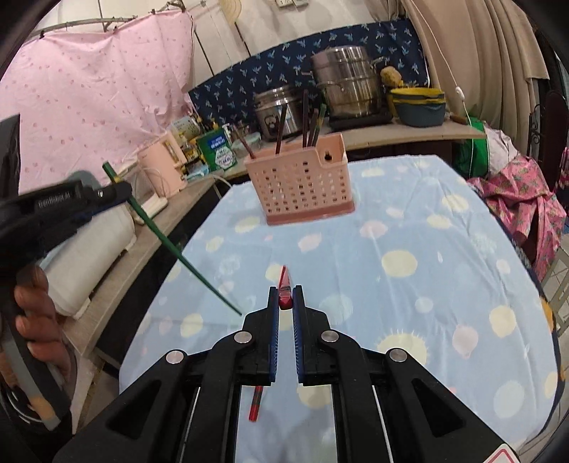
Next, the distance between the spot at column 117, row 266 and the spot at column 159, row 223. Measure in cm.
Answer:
19.1
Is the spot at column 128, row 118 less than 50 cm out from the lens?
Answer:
no
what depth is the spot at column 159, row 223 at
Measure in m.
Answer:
0.604
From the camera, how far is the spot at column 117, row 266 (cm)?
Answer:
48.2
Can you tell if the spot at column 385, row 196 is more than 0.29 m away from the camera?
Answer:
yes
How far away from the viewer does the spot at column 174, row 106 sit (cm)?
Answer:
103.6
